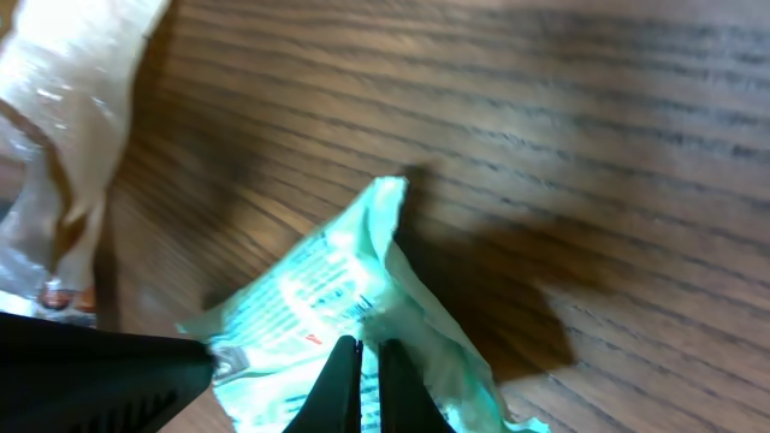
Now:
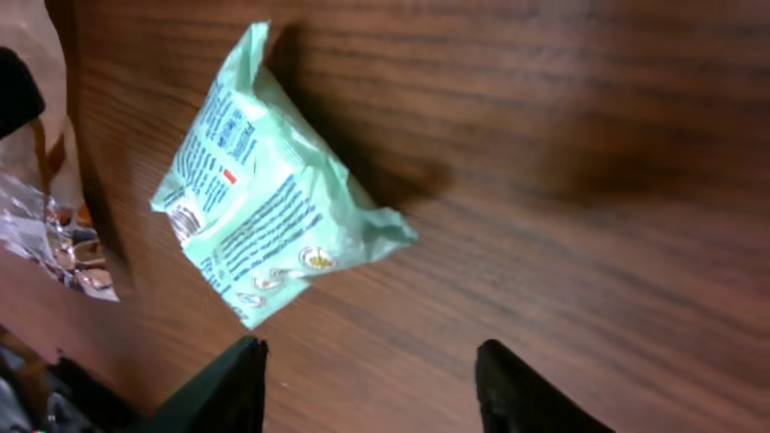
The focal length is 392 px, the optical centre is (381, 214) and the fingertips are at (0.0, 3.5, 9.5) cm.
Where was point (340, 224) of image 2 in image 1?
[470, 428]
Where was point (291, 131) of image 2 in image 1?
[424, 314]
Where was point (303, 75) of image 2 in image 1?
[423, 221]
